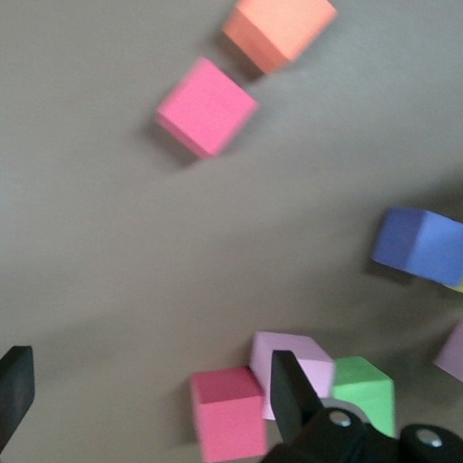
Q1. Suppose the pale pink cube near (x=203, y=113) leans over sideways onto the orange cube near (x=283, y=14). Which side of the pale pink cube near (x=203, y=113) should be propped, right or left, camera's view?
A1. Right.

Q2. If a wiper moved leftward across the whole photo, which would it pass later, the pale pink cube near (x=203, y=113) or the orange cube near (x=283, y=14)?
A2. The pale pink cube.

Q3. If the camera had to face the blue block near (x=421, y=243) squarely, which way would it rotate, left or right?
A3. Right.

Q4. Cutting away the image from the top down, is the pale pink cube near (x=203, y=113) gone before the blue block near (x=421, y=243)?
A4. Yes.

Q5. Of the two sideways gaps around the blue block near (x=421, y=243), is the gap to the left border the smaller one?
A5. No.

